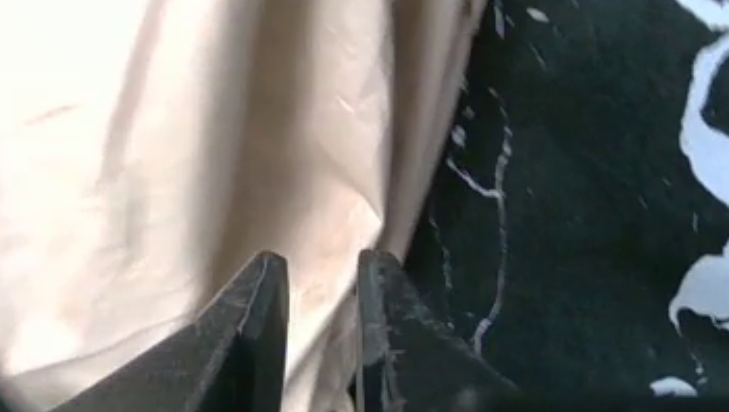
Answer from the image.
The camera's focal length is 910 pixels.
[request] How far back from the lens is the spot at (444, 109)?
(1) 21 cm (2) 10 cm (3) 30 cm (4) 15 cm
[reply] (1) 21 cm
[request] please estimate depth for the spot at (128, 321)
(1) 40 cm (2) 19 cm (3) 9 cm
[reply] (2) 19 cm
[request] Camera distance of the spot at (650, 148)?
(1) 79 cm (2) 50 cm (3) 20 cm (4) 31 cm
[reply] (3) 20 cm
[request] Please compute the straight-line distance between the spot at (450, 229) and the spot at (650, 148).
(1) 10 cm (2) 3 cm (3) 2 cm (4) 6 cm
[reply] (4) 6 cm
[request] Work out how far the spot at (500, 67) is from the camera's viewpoint.
(1) 12 cm (2) 21 cm
[reply] (2) 21 cm
